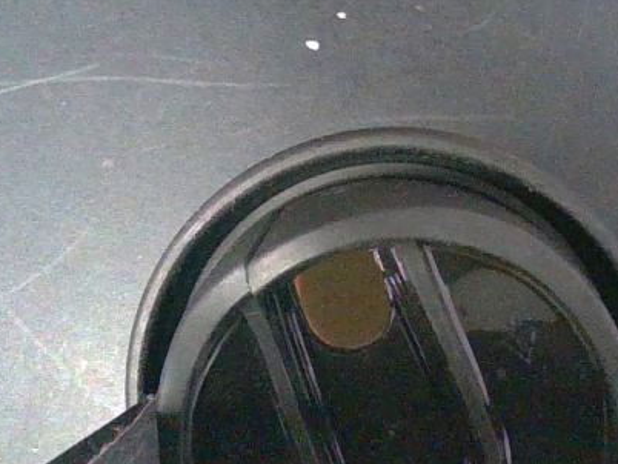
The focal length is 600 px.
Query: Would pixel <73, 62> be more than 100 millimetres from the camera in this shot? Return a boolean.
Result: True
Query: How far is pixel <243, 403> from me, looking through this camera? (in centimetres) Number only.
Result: 9.5
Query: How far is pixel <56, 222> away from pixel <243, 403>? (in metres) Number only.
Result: 0.199
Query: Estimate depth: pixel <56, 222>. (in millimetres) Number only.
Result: 267
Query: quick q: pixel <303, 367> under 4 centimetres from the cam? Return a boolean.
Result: False
